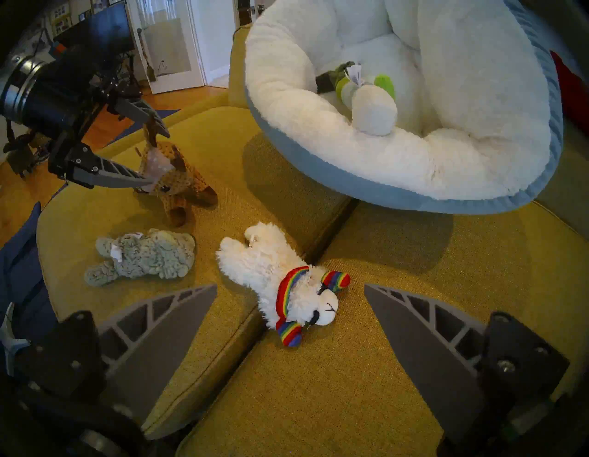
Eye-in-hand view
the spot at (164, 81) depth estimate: 2842 millimetres.
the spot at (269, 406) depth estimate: 199 millimetres.
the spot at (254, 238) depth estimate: 285 millimetres.
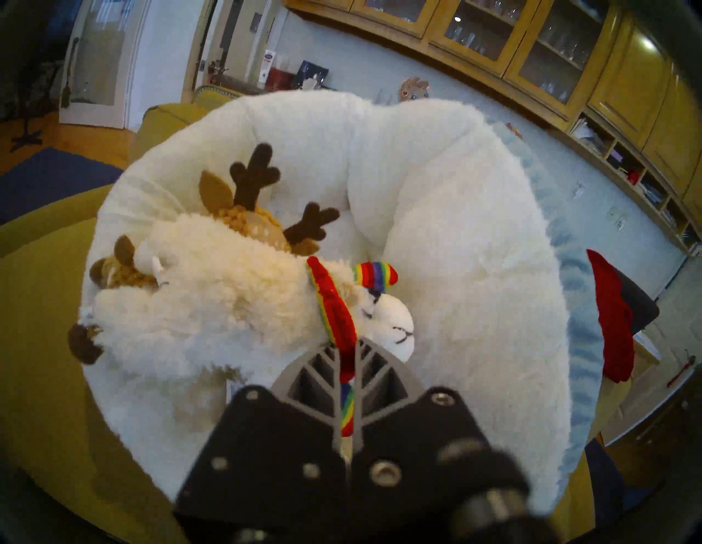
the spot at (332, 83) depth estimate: 1647 millimetres.
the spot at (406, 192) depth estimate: 247 millimetres.
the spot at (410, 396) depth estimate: 77 millimetres.
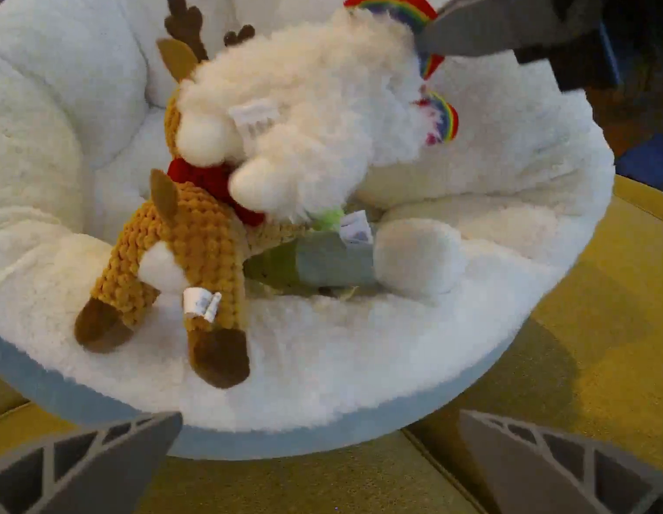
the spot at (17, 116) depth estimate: 254 millimetres.
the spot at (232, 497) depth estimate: 285 millimetres.
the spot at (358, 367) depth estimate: 234 millimetres.
